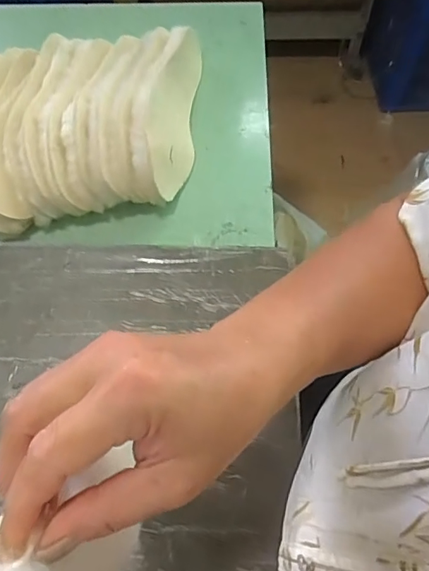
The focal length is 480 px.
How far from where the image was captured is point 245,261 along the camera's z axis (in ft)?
1.583

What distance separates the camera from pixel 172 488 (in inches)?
8.04

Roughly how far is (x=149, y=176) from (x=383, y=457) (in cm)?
36.6

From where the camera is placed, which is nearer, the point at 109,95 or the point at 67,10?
the point at 109,95

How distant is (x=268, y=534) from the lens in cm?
39.5

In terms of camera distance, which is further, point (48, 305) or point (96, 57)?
point (96, 57)

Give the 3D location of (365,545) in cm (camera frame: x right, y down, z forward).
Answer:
(7.4, 12.8, 25.9)

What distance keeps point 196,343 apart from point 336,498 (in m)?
0.133

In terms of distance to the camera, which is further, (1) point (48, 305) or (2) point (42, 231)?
(2) point (42, 231)

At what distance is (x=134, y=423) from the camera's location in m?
0.188

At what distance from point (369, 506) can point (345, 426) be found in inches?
2.02

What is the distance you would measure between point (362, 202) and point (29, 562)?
1433 mm

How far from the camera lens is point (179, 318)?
46.7 cm

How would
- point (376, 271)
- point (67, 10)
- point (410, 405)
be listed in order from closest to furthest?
point (410, 405) → point (376, 271) → point (67, 10)

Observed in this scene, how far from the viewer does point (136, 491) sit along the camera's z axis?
20.2 centimetres

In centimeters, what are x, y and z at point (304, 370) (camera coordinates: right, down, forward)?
(4.5, 4.3, 25.5)

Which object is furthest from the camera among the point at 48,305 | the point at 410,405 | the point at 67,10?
the point at 67,10

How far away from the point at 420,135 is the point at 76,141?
1324 millimetres

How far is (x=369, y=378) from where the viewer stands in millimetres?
309

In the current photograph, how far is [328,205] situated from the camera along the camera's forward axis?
1456mm

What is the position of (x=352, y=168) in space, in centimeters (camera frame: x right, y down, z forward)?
(43.3, -37.4, 153.3)

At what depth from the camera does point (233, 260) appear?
1.589ft

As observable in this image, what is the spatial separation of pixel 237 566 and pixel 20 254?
0.341 meters
